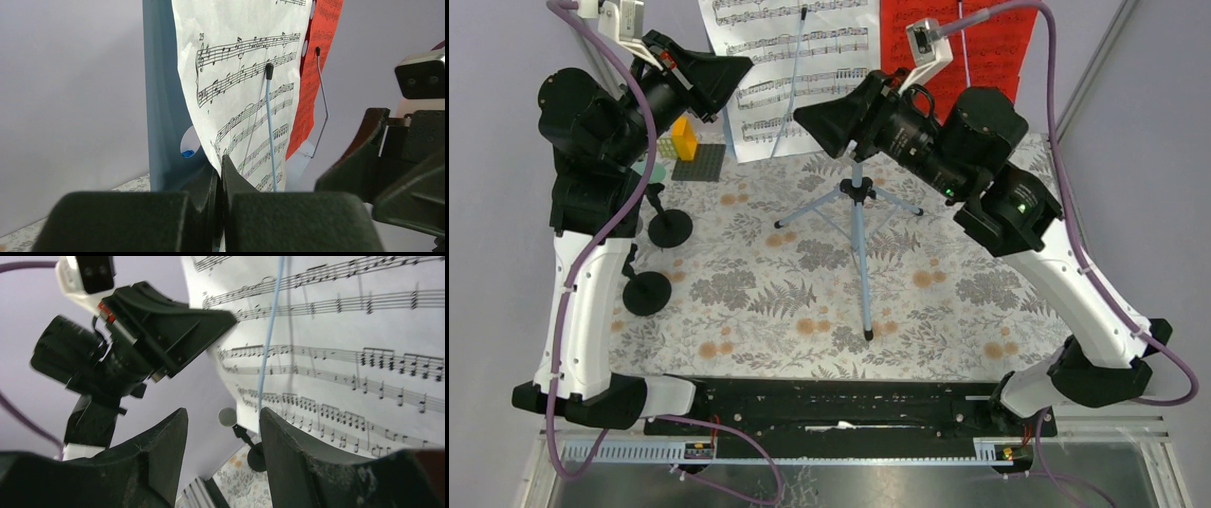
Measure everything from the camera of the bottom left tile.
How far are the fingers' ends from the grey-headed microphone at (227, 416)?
approximately 42.0 cm

